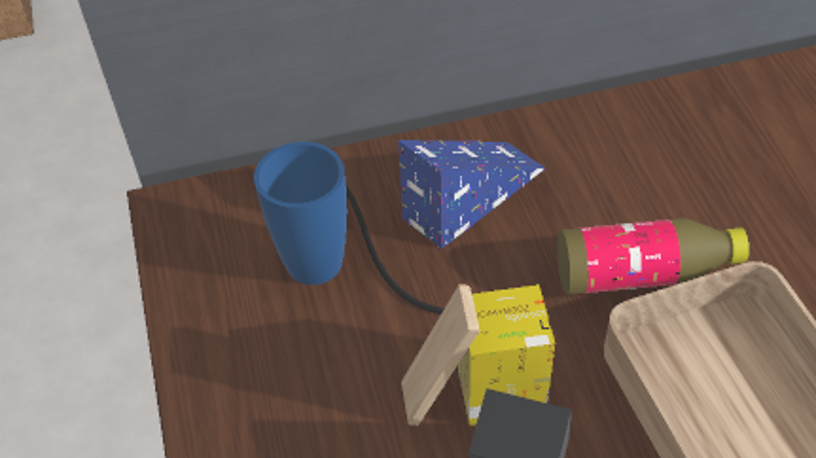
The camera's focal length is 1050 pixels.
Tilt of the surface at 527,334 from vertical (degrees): 90
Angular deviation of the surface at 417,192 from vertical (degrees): 0
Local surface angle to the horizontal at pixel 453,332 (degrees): 69
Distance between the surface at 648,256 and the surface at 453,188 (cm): 17.1
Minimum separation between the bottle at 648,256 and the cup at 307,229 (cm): 18.0
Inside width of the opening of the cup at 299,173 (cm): 6.4
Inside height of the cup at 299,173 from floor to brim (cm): 10.7
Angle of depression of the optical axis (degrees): 49
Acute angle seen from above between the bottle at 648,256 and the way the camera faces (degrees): 87
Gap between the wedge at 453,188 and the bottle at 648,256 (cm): 7.8
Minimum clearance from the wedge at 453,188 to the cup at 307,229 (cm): 5.6
